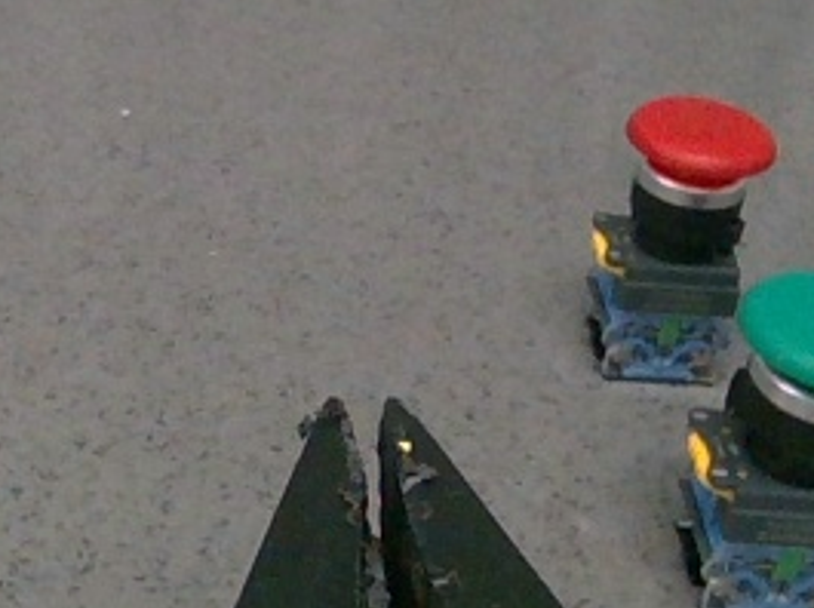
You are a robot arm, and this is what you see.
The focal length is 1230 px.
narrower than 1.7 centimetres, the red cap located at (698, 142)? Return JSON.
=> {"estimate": false}
